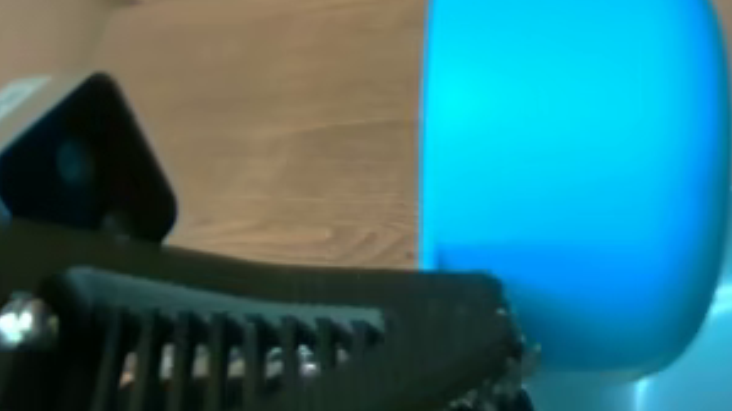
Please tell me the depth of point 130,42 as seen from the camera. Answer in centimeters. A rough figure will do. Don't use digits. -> ninety-one centimetres
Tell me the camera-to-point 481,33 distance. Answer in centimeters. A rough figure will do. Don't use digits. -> eleven centimetres
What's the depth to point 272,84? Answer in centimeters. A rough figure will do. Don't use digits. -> seventy-two centimetres
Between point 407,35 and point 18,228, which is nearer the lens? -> point 18,228
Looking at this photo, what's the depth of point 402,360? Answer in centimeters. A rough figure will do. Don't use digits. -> nine centimetres
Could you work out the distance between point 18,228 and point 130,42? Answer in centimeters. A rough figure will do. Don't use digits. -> eighty-four centimetres
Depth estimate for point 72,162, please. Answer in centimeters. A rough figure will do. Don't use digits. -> sixteen centimetres
